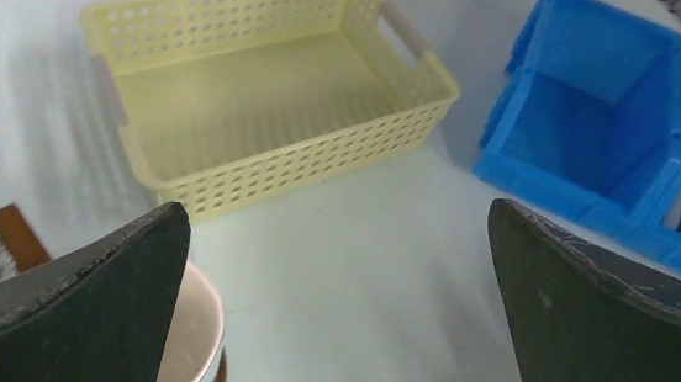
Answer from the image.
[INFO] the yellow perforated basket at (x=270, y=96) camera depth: 55.7 cm
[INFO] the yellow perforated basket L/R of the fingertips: left
